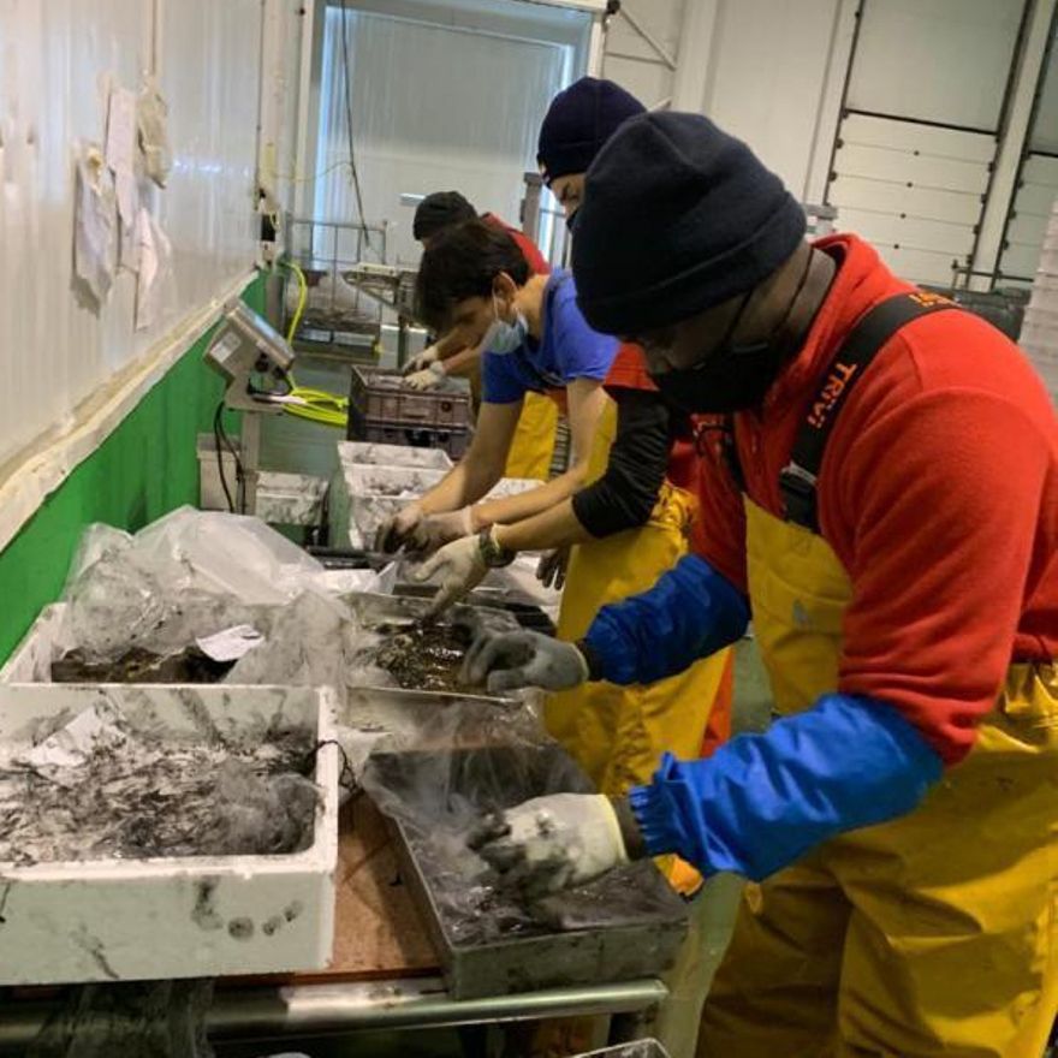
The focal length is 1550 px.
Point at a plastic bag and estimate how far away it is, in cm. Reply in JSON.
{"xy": [178, 582], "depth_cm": 247.3}
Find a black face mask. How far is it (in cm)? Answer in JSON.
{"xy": [731, 369], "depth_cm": 187.5}
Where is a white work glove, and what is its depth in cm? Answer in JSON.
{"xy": [552, 842], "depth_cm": 176.6}
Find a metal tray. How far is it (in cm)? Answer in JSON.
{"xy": [558, 923], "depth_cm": 182.3}
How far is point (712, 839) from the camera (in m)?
1.747
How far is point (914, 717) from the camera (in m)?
1.704
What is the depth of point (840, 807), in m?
1.732
